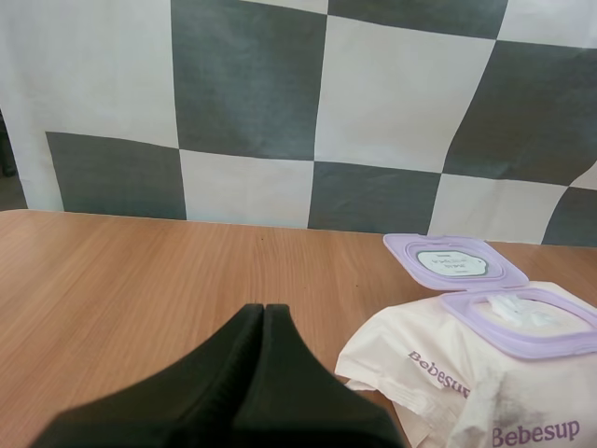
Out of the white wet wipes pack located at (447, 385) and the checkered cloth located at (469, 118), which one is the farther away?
checkered cloth
